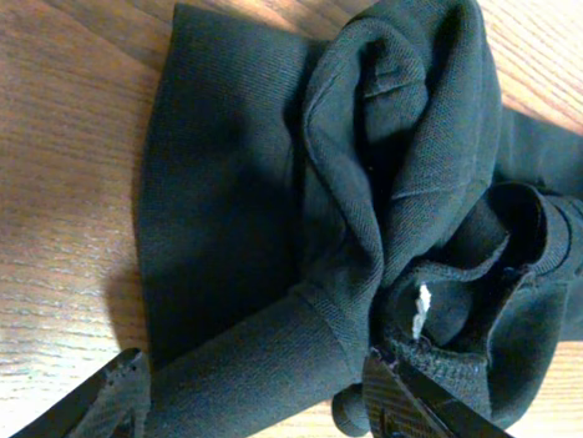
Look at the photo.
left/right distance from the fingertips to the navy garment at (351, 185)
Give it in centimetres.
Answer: Approximately 3.3 cm right.
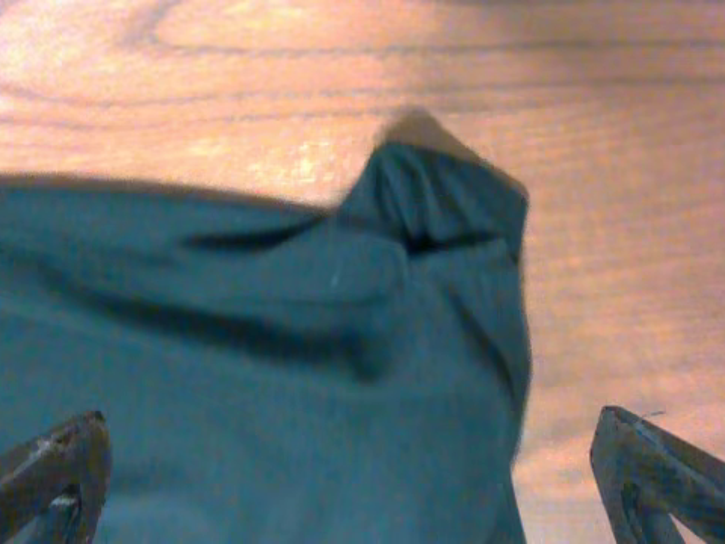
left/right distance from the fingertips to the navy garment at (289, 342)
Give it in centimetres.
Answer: Approximately 3.1 cm left.
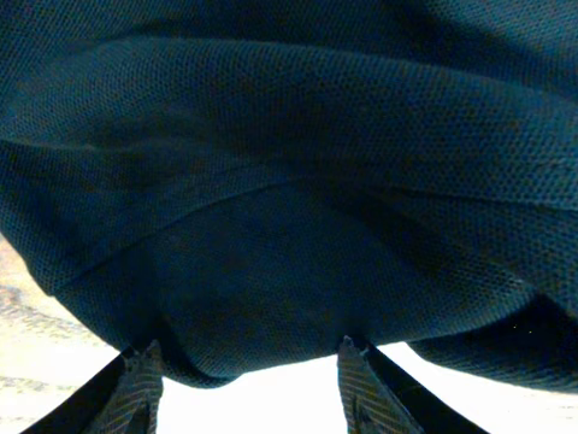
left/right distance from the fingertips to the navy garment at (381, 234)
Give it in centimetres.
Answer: Approximately 3.2 cm right.
